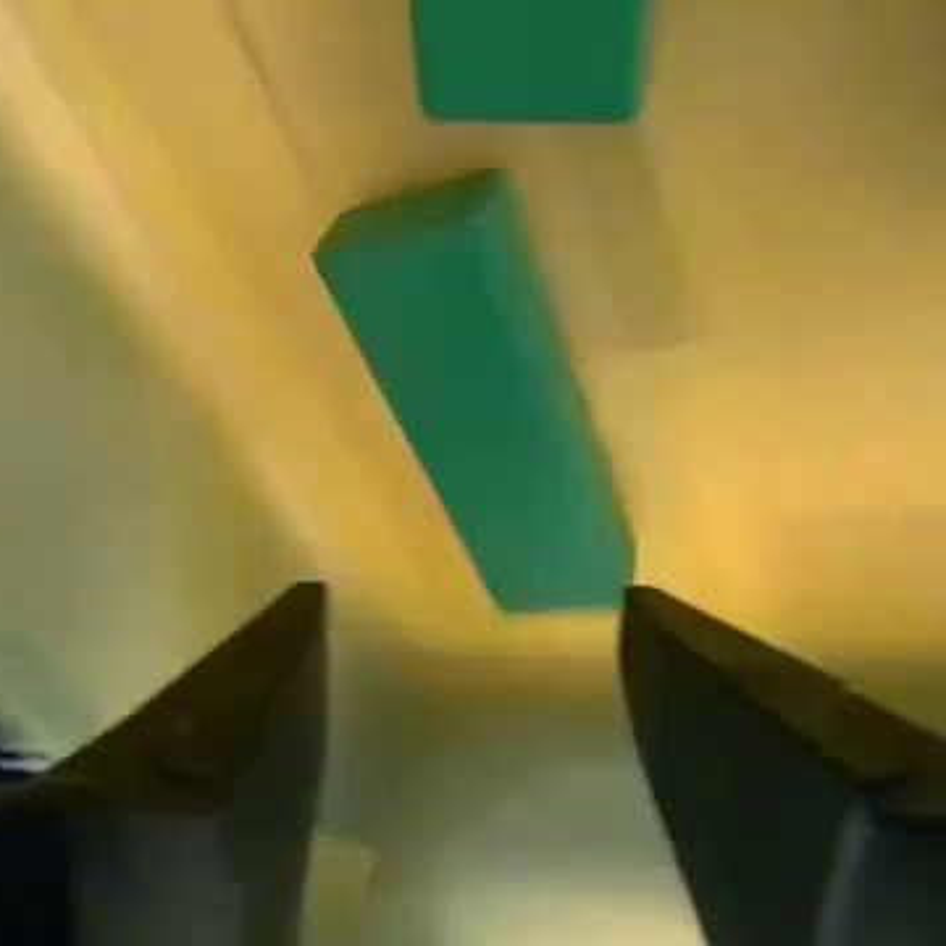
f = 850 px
1. Which way and how far, on each of its three axes, should the hand travel to reach the green block at [482, 395]?
0.1 inches to the left, 0.9 inches up, 0.9 inches forward
